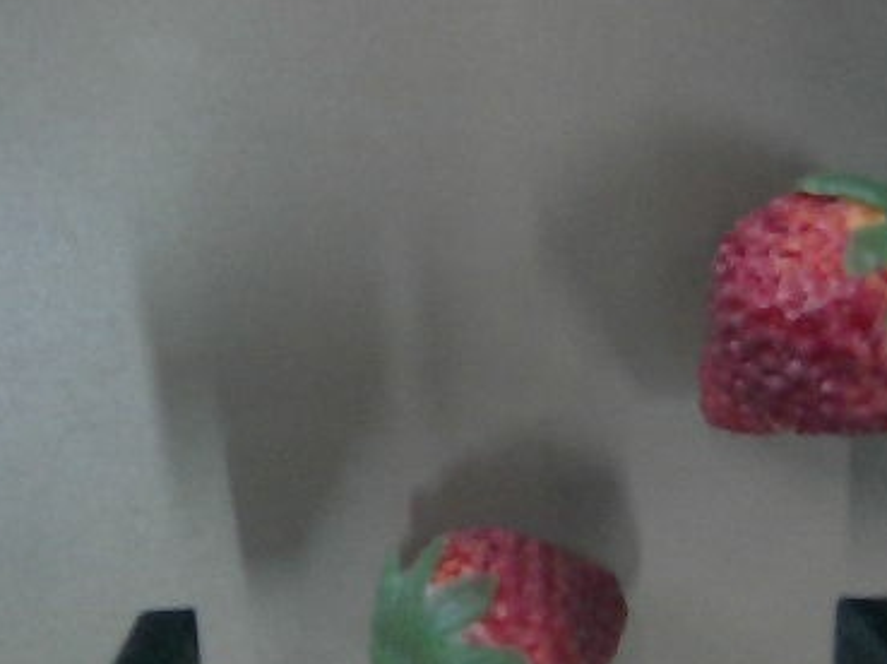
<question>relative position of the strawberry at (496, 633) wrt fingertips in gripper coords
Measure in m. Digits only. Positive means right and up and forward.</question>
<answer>[-0.003, 0.007, -0.014]</answer>
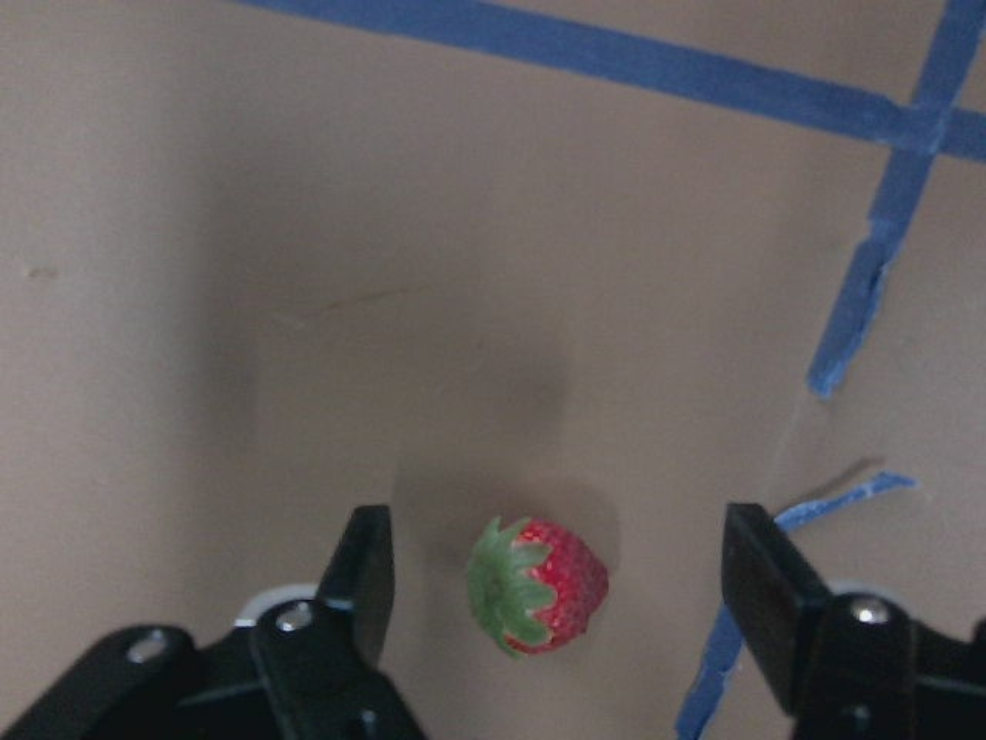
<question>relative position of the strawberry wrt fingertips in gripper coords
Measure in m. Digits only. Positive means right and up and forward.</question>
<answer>[-0.004, -0.009, -0.001]</answer>
